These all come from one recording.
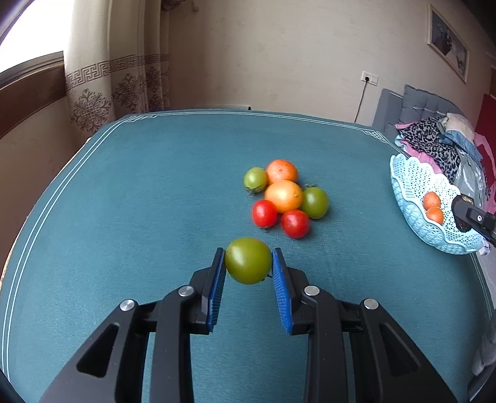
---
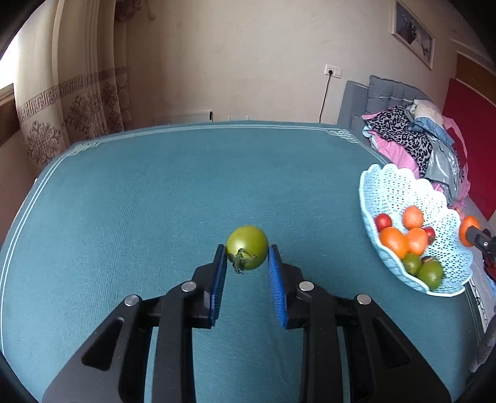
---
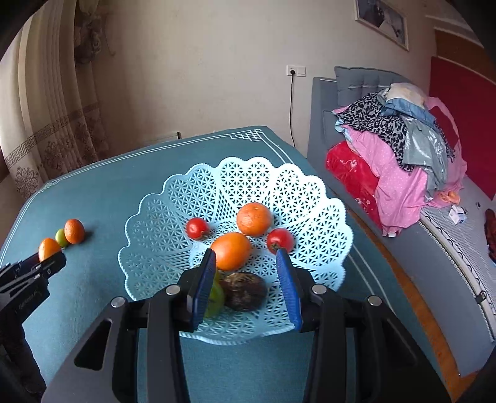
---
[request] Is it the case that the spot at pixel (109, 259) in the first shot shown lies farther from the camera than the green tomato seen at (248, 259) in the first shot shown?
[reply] Yes.
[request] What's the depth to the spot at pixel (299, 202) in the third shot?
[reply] 21.7cm.
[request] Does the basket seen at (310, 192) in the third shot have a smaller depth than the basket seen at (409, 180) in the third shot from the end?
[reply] Yes.
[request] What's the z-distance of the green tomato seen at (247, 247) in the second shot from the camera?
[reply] 11.2cm.
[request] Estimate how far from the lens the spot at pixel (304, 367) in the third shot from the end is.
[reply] 10.3cm.
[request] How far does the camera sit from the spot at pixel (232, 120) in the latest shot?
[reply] 137.6cm.
